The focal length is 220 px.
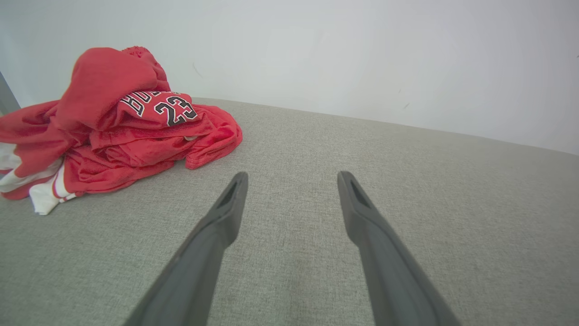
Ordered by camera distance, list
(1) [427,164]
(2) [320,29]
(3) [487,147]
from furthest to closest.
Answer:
1. (2) [320,29]
2. (3) [487,147]
3. (1) [427,164]

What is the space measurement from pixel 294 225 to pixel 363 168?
0.13 metres

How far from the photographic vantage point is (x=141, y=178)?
231 millimetres

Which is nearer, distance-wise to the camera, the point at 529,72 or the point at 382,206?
the point at 382,206

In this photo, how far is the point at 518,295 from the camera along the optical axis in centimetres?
17.9

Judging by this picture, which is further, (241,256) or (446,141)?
(446,141)

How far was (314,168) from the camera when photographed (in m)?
0.27

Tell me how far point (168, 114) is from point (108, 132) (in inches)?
2.45

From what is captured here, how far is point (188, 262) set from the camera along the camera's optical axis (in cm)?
6.3

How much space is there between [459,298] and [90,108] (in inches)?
13.75

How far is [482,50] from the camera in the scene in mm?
508

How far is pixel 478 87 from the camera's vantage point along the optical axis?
553mm

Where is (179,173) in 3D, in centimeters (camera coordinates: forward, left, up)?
(24.8, 12.8, -0.1)

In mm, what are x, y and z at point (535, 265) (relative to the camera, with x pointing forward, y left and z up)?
(201, -234, -89)

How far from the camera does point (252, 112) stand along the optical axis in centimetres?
41.6

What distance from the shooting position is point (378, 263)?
0.221 feet

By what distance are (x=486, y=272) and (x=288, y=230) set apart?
18.1 centimetres

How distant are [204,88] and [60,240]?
0.53m

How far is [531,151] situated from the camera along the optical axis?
41.0 centimetres

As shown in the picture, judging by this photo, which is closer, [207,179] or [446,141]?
[207,179]

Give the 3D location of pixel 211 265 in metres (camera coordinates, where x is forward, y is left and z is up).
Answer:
(0.070, 0.026, -0.030)

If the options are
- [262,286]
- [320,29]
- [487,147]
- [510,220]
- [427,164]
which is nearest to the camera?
[262,286]

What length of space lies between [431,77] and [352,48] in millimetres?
216
